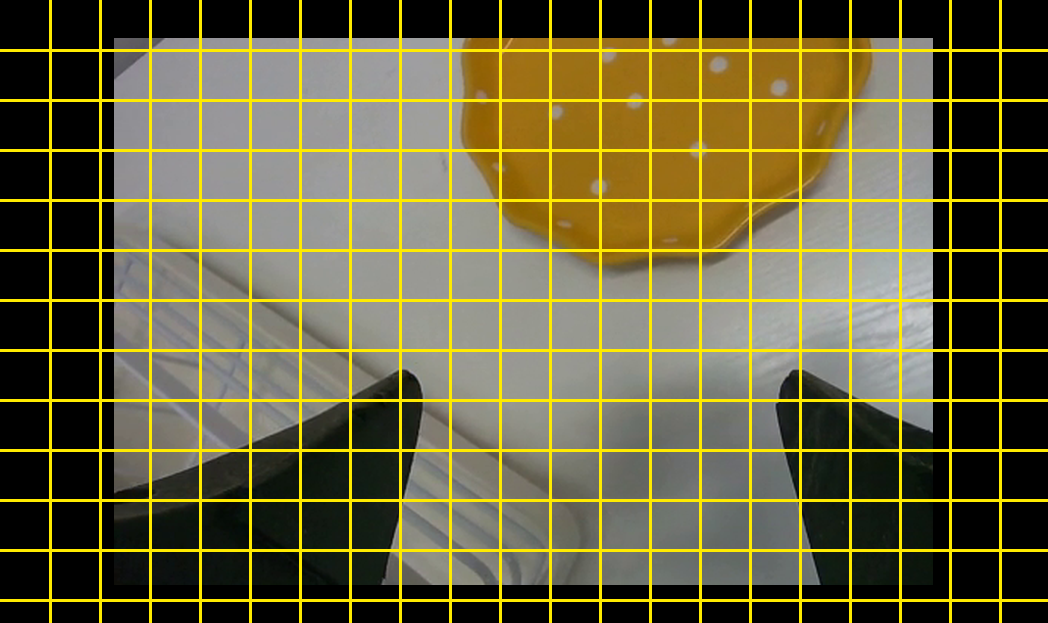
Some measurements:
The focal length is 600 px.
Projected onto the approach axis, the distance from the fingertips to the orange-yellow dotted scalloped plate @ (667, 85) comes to 6 inches.
